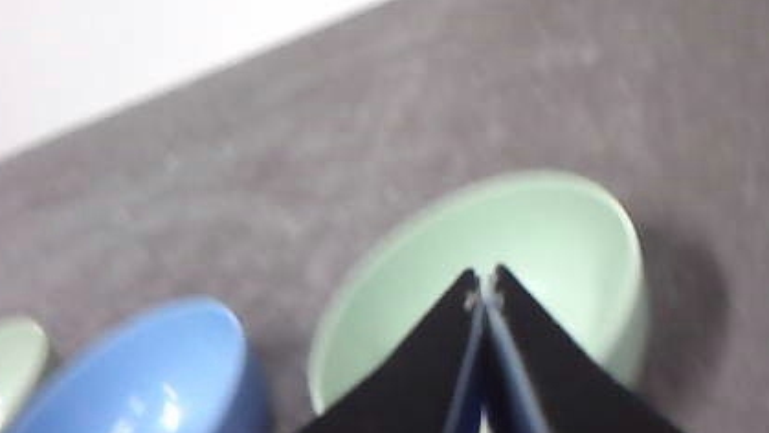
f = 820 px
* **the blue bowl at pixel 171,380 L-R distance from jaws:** left: 15.7 centimetres
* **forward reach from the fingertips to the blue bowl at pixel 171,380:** 22.8 centimetres
